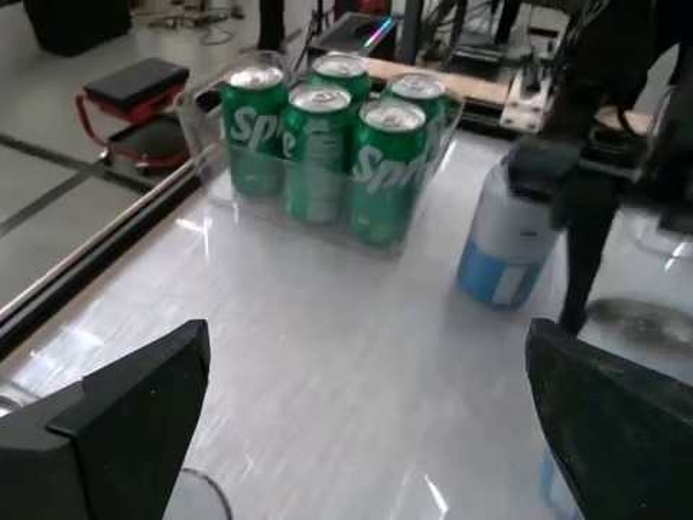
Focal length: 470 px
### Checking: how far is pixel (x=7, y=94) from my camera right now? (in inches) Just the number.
103.6

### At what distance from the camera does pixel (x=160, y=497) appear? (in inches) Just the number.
3.2

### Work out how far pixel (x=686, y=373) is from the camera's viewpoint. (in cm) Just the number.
21.6

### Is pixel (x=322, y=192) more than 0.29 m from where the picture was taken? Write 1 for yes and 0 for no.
1

